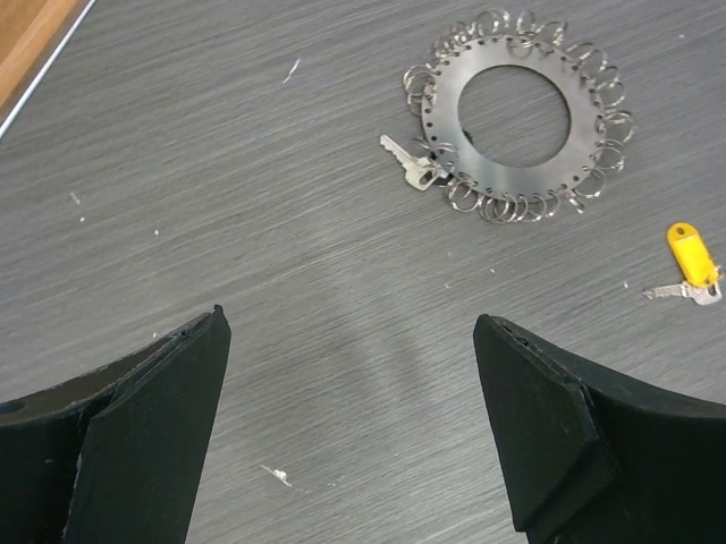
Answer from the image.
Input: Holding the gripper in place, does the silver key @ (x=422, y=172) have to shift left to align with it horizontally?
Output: Yes.
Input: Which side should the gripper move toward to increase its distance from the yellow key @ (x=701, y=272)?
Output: Left.
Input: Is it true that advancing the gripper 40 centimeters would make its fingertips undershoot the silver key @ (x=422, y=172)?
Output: No.
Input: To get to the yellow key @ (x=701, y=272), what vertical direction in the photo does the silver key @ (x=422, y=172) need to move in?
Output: Down.
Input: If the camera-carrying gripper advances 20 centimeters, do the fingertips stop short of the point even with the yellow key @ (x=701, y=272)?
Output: No.
